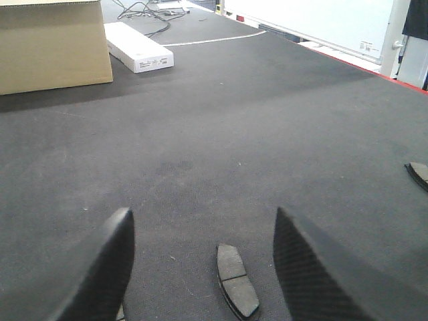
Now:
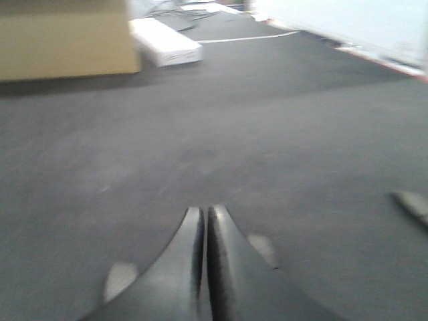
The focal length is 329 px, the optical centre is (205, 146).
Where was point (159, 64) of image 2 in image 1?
[132, 72]
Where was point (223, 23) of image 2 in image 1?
[194, 24]
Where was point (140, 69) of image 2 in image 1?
[114, 79]
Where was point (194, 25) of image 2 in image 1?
[168, 27]
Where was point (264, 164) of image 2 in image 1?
[236, 173]
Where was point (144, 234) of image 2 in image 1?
hidden
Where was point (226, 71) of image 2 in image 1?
[198, 77]
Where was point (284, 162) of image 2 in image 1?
[254, 170]
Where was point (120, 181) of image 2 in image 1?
[99, 200]
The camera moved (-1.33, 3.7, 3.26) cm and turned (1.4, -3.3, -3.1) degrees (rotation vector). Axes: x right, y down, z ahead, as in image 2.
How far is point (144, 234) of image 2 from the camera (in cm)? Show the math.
In image 1: hidden, so can't triangulate
Estimated depth ≈ 41.5 cm
